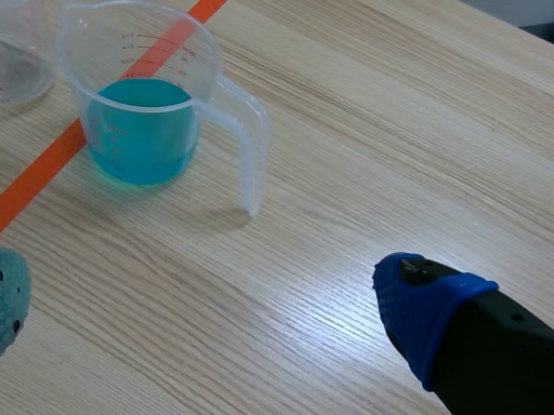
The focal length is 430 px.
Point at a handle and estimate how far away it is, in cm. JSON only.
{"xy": [233, 108], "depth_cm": 25.1}
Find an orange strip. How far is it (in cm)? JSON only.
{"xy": [8, 205], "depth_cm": 29.2}
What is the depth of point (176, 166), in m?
0.297
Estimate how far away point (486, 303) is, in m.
0.079
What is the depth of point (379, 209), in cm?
33.2
